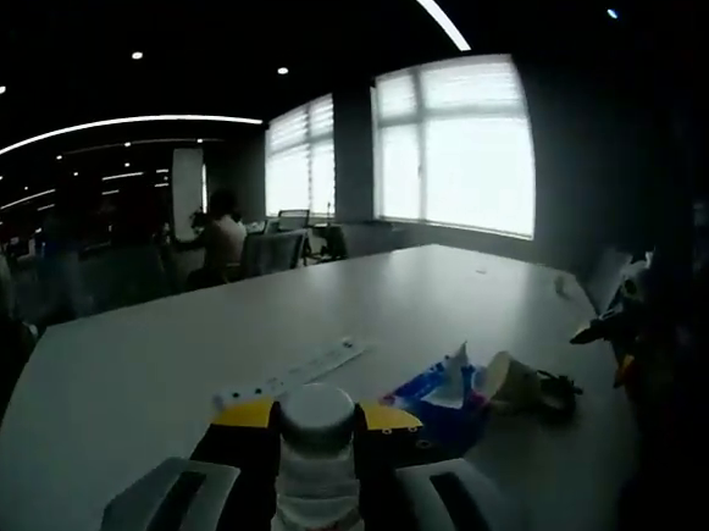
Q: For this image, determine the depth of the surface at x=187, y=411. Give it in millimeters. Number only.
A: 264
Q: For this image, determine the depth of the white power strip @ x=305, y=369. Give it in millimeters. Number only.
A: 387
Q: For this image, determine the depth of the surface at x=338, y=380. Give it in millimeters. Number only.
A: 363
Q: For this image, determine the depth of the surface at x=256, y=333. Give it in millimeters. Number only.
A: 492
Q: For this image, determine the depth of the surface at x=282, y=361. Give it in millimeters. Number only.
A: 404
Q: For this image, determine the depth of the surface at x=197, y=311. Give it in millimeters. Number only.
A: 584
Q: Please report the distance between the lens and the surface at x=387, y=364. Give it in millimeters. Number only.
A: 400
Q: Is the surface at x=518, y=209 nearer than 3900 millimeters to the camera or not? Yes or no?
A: yes
